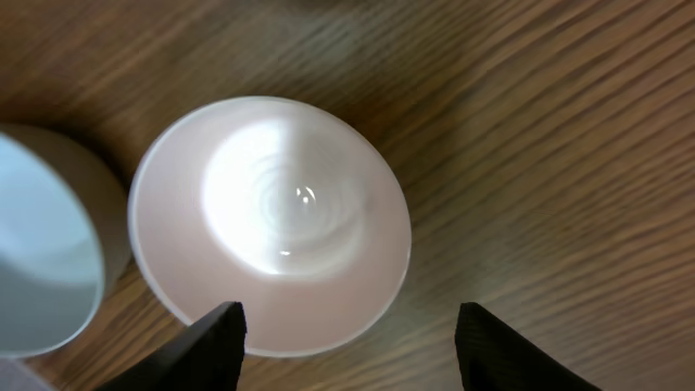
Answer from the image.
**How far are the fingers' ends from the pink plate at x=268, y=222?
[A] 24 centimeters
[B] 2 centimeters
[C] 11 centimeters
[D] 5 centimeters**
[C]

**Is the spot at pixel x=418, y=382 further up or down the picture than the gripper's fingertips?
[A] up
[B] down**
[B]

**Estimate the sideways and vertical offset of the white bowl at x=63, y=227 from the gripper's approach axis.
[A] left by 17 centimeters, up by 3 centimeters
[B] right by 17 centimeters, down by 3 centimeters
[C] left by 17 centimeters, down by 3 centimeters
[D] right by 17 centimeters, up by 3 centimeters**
[C]

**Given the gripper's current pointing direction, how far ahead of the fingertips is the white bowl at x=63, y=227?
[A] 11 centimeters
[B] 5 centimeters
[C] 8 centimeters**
[A]

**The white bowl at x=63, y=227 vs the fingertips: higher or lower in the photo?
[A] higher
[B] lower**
[A]

